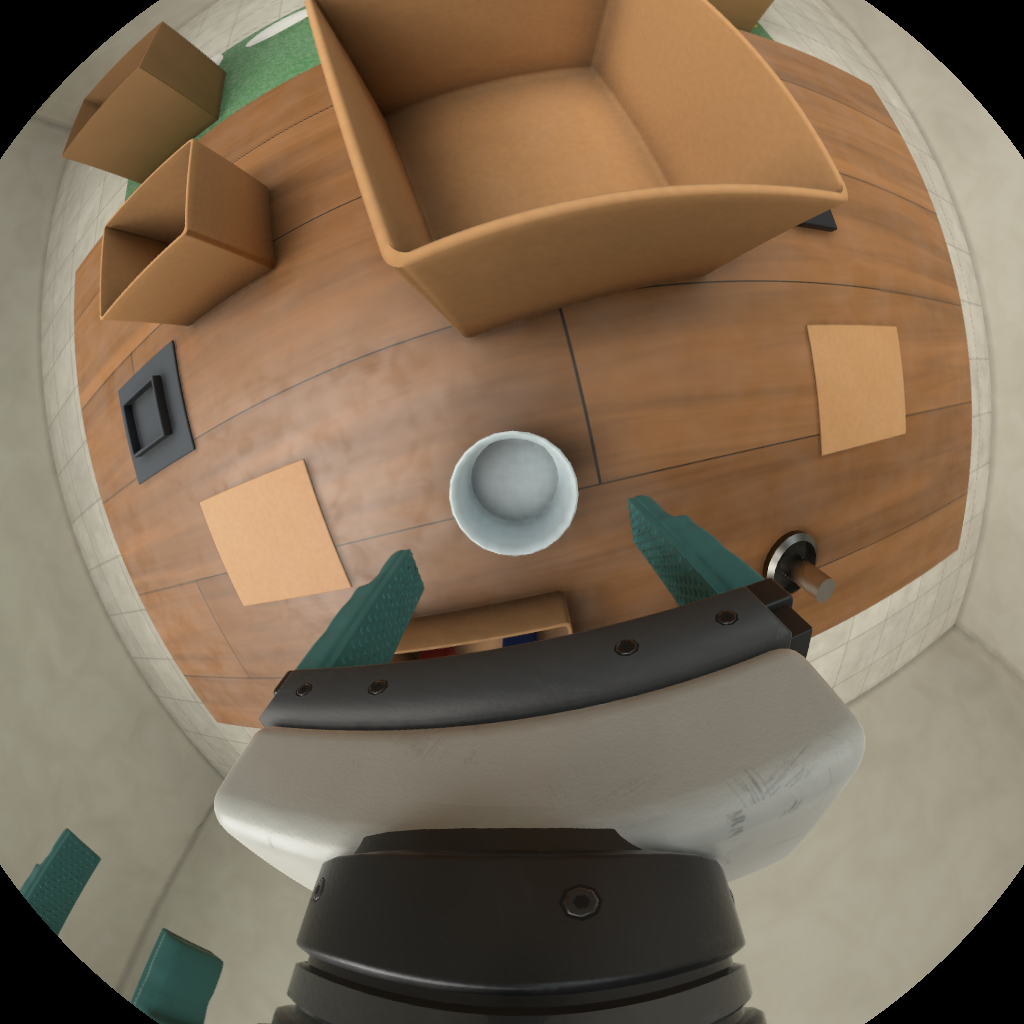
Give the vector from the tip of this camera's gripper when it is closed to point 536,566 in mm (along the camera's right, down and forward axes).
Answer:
(15, 27, 114)

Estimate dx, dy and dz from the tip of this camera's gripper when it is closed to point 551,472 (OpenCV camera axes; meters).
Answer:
(0.024, -0.046, 0.087)

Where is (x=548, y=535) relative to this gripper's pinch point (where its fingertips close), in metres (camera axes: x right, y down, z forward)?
(0.019, -0.002, 0.056)

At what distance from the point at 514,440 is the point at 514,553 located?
0.082m

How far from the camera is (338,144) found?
18.8cm

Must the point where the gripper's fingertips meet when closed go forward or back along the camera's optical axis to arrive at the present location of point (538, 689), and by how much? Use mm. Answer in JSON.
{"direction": "back", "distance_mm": 125}

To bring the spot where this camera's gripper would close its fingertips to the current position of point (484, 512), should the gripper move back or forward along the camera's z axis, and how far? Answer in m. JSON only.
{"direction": "forward", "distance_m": 0.092}

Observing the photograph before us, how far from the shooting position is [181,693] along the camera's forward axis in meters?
1.544

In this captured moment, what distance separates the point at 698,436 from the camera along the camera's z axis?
0.864 ft

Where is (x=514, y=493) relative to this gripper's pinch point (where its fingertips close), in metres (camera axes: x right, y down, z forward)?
(-0.003, -0.031, 0.093)

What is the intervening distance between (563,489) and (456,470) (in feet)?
0.246

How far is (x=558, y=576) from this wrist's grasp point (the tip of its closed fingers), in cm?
12.6

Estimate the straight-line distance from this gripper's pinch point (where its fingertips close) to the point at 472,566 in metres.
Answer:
0.124

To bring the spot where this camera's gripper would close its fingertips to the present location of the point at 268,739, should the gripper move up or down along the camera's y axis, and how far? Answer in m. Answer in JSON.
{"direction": "down", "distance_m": 0.028}

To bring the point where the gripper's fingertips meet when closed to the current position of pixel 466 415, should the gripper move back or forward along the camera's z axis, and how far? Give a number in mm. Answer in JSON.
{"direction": "forward", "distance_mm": 79}

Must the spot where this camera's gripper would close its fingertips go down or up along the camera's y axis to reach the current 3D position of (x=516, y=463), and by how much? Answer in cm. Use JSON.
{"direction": "up", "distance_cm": 5.2}

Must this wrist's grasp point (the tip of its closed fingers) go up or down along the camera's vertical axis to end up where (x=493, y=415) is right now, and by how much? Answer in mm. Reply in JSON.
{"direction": "up", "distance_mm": 86}

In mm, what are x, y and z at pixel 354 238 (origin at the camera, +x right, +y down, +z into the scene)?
(-123, -214, 221)

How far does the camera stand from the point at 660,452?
0.880ft

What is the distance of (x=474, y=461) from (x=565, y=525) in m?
0.083
